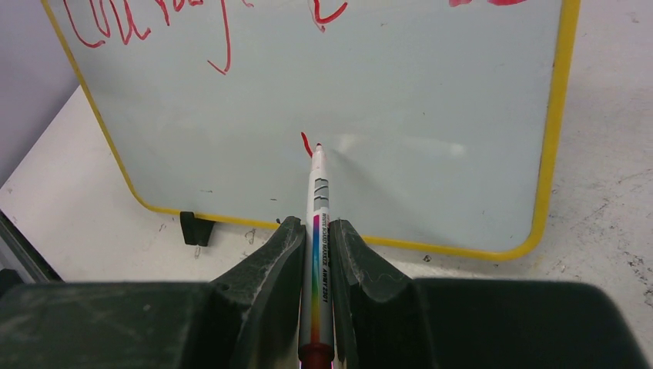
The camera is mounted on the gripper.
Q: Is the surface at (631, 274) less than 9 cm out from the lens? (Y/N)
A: N
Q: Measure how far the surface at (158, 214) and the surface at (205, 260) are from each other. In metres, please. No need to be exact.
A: 0.09 m
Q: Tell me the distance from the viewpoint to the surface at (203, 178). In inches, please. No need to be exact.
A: 11 in
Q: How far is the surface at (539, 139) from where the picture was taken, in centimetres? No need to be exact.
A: 16 cm
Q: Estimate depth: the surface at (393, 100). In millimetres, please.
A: 180 mm
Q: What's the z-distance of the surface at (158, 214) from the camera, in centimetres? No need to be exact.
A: 36 cm
